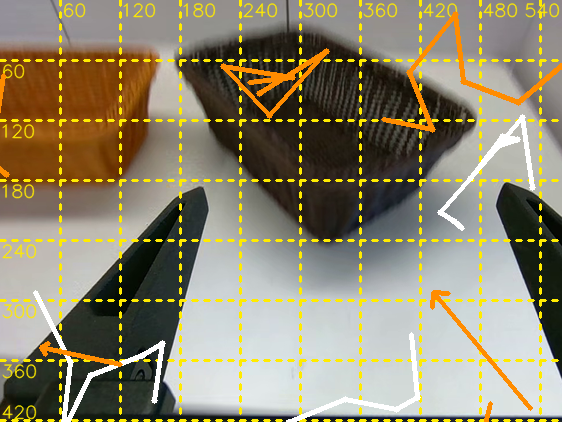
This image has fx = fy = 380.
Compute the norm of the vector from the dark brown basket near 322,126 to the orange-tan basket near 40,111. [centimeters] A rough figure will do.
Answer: 35 cm
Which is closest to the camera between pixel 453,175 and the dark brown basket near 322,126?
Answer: Pixel 453,175
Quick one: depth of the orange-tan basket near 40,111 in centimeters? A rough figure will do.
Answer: 50 cm
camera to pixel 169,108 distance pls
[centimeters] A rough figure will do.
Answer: 50 cm
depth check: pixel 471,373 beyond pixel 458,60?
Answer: No
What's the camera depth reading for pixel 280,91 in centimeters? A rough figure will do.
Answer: 50 cm
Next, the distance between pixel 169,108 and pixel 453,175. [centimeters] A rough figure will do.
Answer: 36 cm
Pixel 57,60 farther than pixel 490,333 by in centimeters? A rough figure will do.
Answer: 21 cm
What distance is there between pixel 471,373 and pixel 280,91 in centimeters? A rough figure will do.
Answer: 39 cm
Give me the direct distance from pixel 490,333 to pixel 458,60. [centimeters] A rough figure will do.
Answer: 48 cm
